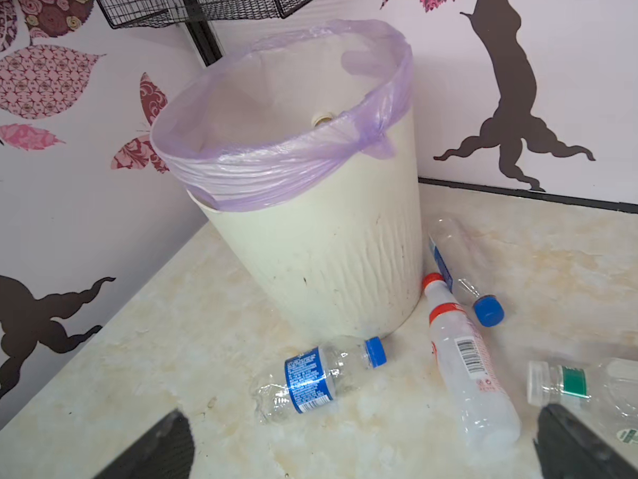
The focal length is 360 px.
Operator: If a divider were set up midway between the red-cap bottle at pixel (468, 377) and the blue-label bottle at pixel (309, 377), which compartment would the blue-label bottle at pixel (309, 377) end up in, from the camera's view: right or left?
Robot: left
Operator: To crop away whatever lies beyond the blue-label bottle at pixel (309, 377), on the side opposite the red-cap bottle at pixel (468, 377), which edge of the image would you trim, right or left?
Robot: left
